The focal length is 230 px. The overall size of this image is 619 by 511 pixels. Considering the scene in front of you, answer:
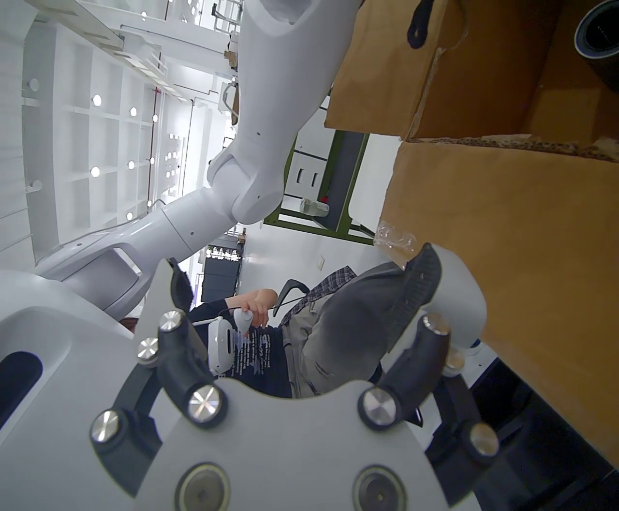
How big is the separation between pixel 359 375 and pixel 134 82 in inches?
301.83

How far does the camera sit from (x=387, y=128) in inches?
10.01

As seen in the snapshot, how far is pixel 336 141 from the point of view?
114.9 cm

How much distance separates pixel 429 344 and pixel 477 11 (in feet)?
1.09

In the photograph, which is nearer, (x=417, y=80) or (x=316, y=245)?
(x=417, y=80)

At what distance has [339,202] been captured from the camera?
3.553 feet

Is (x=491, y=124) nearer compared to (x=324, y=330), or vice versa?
(x=491, y=124)

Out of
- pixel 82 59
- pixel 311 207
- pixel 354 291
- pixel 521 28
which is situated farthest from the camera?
pixel 82 59

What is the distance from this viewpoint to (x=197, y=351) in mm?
78

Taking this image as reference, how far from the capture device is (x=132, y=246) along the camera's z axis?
32.2cm

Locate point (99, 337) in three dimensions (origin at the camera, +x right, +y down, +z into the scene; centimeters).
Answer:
(-15.8, 7.1, 17.5)

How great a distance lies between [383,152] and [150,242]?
512mm

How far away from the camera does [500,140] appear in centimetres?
14.8

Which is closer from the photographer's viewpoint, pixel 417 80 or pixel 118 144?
pixel 417 80

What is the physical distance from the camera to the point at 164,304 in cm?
9.1

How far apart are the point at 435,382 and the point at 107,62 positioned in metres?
7.23

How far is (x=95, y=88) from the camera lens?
4368 millimetres

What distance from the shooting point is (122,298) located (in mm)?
319

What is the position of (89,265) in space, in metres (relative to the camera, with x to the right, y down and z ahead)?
(-0.279, 0.025, 0.294)

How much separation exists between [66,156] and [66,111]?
2.690 ft

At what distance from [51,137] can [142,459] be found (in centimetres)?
598.1

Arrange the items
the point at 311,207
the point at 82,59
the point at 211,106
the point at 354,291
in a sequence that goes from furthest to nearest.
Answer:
the point at 211,106 → the point at 82,59 → the point at 311,207 → the point at 354,291

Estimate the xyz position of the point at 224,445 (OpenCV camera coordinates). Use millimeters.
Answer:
(-17, 44, 49)
